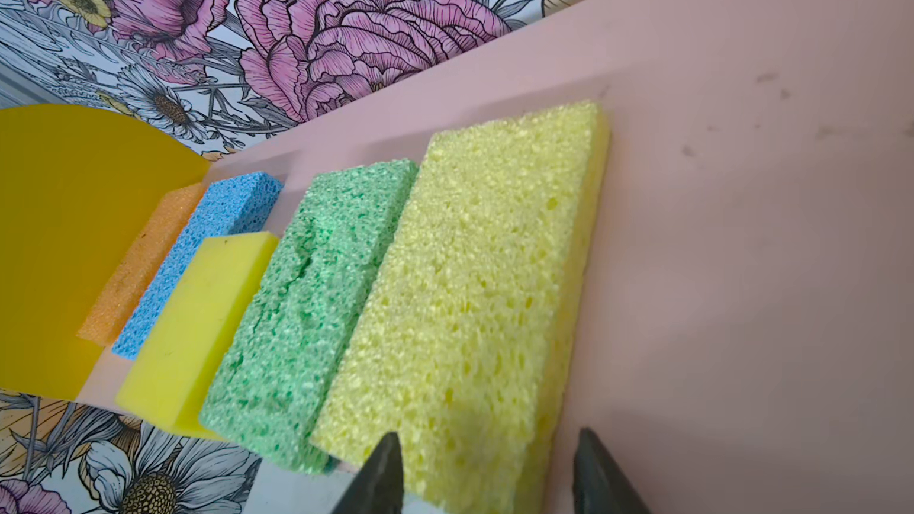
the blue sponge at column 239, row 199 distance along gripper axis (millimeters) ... 174
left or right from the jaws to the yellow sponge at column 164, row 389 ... left
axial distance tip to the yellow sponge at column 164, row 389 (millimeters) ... 64
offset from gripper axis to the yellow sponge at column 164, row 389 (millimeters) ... left: 138, down: 50
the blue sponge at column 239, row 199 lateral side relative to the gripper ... left
